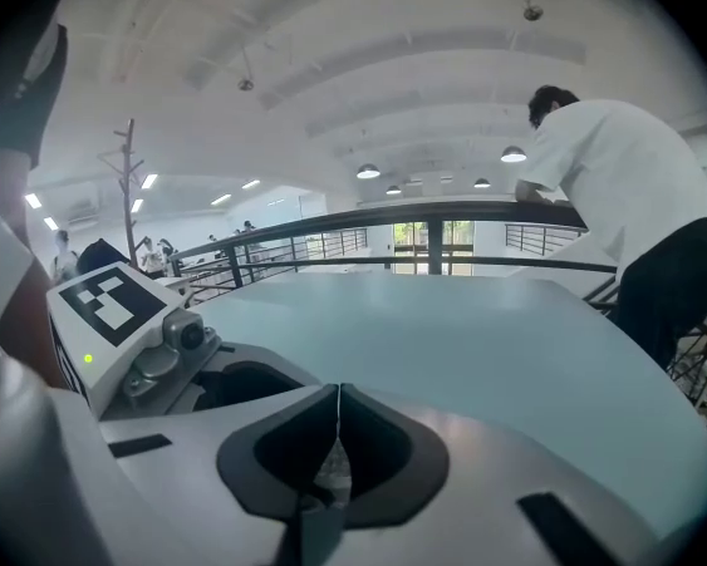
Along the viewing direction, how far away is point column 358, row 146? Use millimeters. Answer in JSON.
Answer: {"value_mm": 4535}
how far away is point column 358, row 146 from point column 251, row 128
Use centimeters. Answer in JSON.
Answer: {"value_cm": 275.0}
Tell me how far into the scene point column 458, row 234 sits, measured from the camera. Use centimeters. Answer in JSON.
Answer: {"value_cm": 583.7}
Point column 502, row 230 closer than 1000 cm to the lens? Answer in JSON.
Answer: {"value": true}
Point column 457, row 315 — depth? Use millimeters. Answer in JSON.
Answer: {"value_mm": 400}
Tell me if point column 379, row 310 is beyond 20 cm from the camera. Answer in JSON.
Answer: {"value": true}
